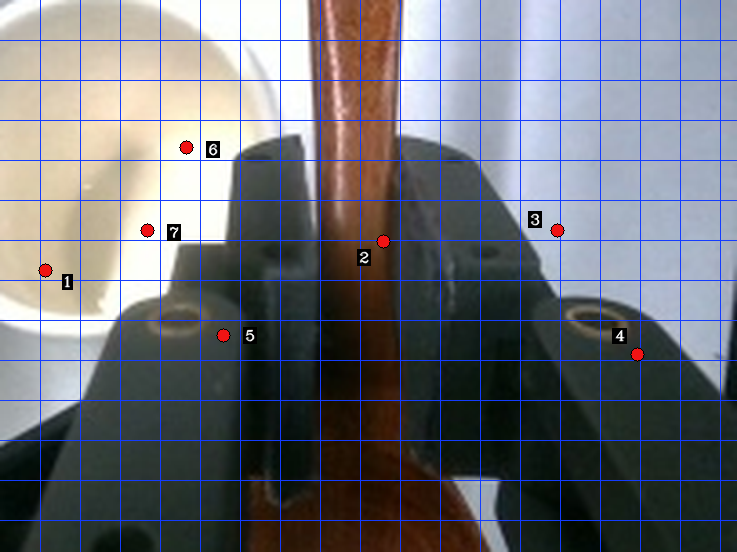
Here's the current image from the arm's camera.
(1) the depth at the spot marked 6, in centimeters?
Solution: Approximately 19.1cm
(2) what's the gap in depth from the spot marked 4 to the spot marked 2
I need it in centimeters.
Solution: Approximately 2.8cm
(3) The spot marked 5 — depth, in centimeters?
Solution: Approximately 7.6cm
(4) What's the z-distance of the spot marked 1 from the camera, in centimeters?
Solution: Approximately 16.5cm
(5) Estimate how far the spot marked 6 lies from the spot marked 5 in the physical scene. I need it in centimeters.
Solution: Approximately 12.4cm
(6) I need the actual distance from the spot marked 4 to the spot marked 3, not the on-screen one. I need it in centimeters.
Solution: Approximately 12.4cm
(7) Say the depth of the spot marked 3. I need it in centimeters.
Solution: Approximately 19.9cm
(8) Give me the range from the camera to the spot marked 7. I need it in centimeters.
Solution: Approximately 19.0cm
